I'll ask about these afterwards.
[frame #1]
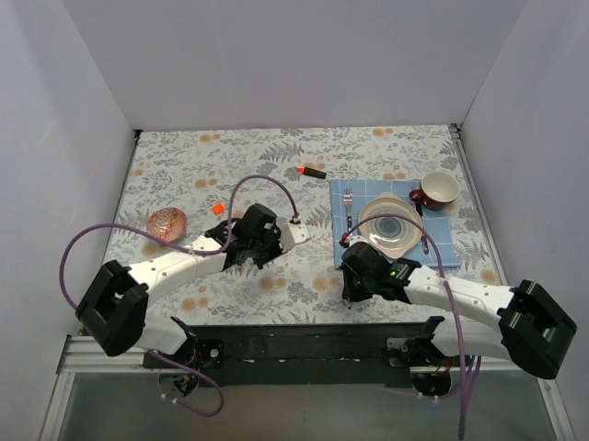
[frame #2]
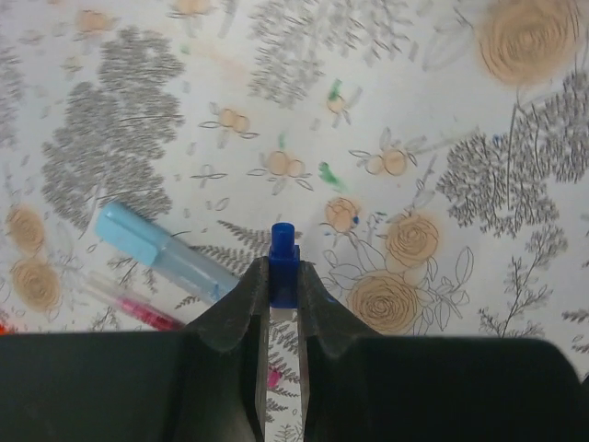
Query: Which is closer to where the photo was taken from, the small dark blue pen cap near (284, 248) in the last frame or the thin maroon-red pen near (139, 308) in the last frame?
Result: The small dark blue pen cap.
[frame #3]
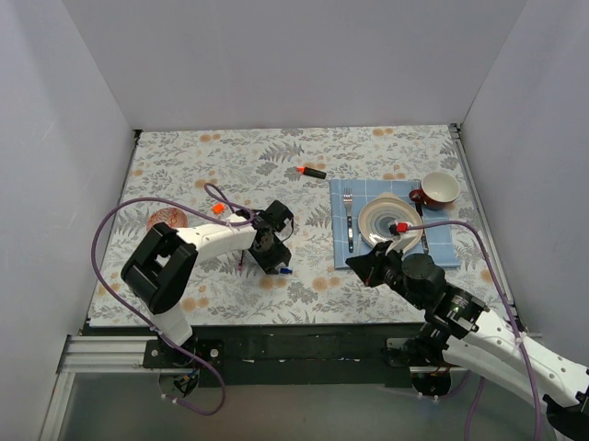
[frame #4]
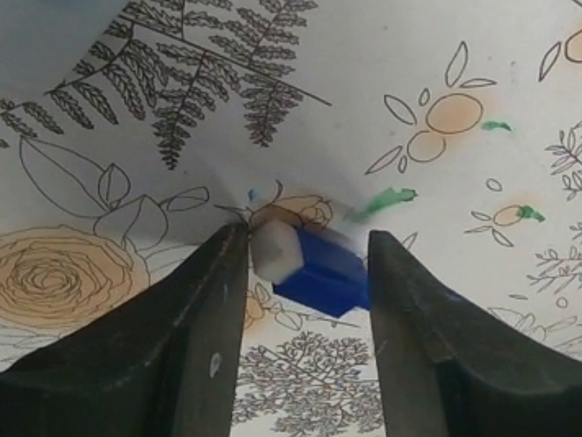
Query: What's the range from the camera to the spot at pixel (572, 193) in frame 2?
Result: 17.1 cm.
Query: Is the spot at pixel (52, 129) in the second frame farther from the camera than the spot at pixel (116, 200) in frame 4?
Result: Yes.
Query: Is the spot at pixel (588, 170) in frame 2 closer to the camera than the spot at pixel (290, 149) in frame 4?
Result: No.
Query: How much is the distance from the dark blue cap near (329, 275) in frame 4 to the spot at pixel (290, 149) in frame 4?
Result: 3.3 cm.
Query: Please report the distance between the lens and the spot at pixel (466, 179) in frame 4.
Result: 15.0 cm.
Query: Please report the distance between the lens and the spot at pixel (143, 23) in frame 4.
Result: 10.6 cm.
